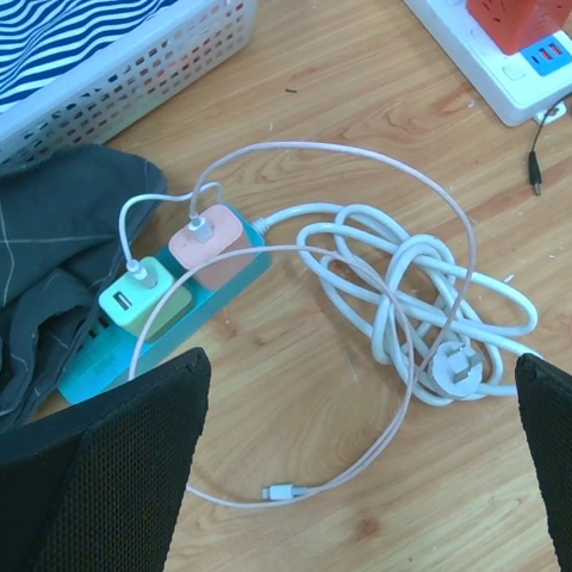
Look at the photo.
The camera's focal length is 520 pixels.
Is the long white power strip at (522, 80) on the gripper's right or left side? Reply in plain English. It's right for the long white power strip at (522, 80).
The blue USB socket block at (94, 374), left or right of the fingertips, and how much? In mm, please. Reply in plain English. 167 mm to the left to line up with the blue USB socket block at (94, 374).
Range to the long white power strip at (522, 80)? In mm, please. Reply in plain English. About 394 mm.
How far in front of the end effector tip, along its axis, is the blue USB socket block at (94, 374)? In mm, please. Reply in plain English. 80 mm in the pointing direction.
